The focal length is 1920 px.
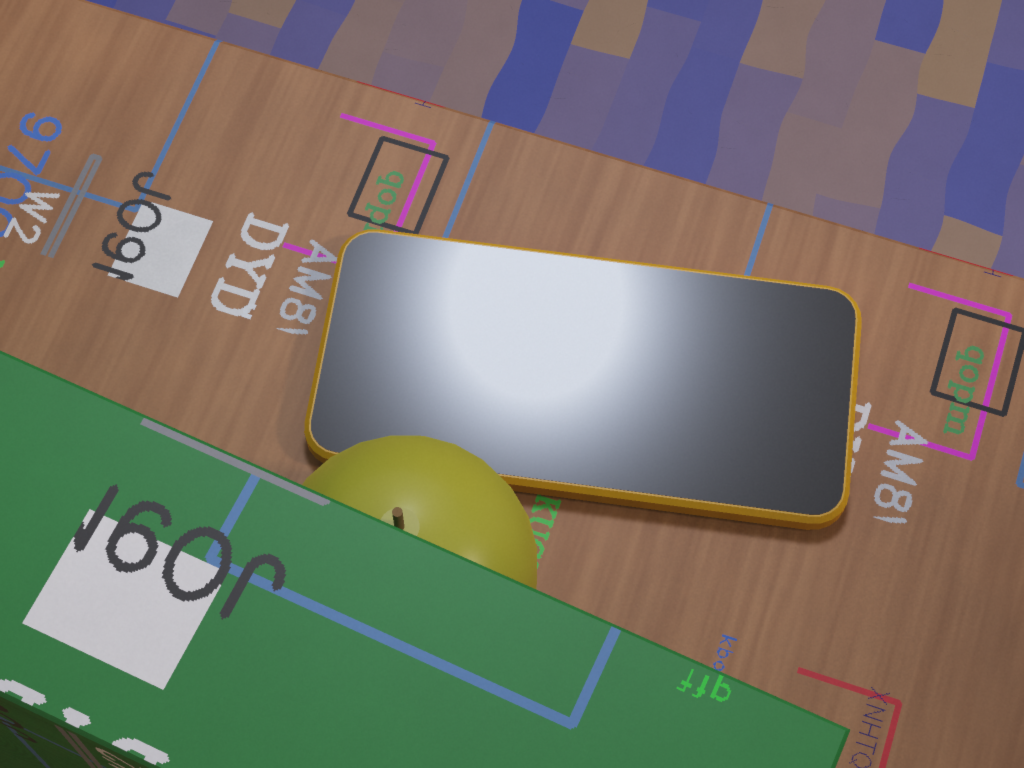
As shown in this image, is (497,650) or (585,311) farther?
(585,311)

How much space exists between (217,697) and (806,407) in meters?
0.251

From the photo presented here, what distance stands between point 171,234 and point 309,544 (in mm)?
247

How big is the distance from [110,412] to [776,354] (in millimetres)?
244

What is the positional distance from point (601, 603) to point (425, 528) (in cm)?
7.8

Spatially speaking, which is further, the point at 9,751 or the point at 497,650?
the point at 9,751

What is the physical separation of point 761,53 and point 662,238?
112.0cm

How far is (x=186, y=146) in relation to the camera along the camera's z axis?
1.906 feet

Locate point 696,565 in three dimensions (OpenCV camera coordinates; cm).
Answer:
(5.1, 5.0, 52.7)

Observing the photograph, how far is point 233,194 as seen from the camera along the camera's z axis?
574 millimetres

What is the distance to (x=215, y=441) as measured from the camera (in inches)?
21.32

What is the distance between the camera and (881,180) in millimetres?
1598

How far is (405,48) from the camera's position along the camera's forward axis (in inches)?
64.93

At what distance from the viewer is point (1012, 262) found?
5.143 feet

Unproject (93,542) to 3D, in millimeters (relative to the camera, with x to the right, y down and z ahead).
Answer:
(-75, 28, 342)

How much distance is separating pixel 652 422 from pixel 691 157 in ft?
3.593

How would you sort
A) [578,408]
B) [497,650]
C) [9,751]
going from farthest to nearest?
[578,408] > [9,751] > [497,650]

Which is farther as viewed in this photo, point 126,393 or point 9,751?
point 126,393

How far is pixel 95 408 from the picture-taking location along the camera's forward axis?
35.2 cm

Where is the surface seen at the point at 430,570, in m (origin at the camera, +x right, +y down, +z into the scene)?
(-0.014, 0.033, 0.340)

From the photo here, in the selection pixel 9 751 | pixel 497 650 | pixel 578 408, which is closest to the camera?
pixel 497 650

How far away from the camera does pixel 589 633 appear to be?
0.335 metres

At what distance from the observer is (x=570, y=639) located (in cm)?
33.5
